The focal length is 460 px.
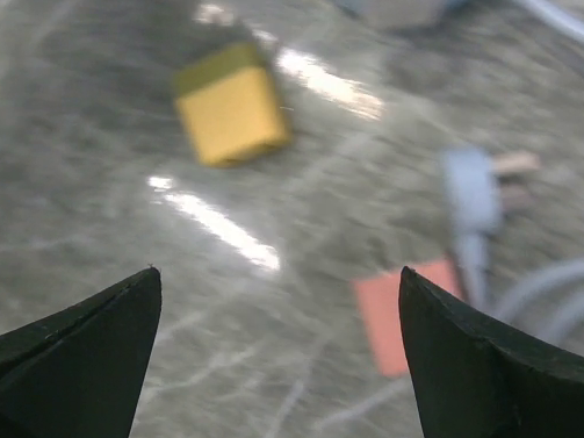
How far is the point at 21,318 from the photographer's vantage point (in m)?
0.261

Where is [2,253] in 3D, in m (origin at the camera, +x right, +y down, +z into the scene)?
(-0.167, 0.020, 0.261)

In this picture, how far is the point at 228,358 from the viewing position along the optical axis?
0.234 m

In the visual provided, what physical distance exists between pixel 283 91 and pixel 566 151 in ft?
0.420

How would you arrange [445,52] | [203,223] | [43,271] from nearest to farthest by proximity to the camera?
[445,52] → [203,223] → [43,271]

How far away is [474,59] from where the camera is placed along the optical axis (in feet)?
0.658

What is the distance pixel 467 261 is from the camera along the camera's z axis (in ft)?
0.624

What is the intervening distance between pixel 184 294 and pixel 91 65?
5.15 inches

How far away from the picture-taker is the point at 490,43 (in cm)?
19.9

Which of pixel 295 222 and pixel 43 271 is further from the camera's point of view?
pixel 43 271

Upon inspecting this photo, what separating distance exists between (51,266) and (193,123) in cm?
12.5

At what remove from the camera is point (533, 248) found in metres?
0.199

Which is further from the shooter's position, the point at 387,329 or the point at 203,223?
the point at 203,223

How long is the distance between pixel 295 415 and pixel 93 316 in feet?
0.501

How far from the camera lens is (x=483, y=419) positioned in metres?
0.080

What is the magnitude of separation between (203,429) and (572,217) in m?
0.206

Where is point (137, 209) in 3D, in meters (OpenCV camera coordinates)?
(-0.081, -0.005, 0.241)

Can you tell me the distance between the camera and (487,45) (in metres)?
0.199

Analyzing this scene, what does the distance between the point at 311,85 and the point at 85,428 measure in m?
0.170

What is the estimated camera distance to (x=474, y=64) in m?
0.201

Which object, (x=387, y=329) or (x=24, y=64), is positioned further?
(x=24, y=64)

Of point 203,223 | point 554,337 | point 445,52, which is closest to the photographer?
point 554,337

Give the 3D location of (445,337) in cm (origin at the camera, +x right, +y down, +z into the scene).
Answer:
(3.4, 2.6, 10.1)
